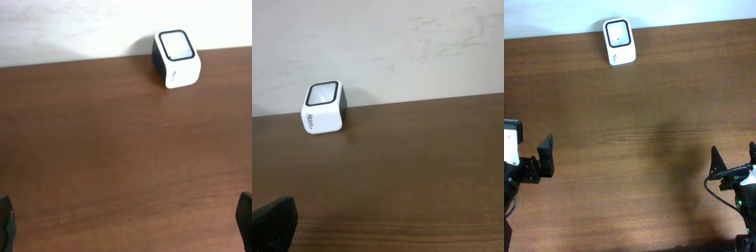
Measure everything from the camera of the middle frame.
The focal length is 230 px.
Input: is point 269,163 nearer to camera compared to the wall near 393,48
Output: Yep
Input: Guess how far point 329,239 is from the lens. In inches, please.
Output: Around 11.6 inches
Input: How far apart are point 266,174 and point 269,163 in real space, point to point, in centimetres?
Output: Around 3.9 centimetres
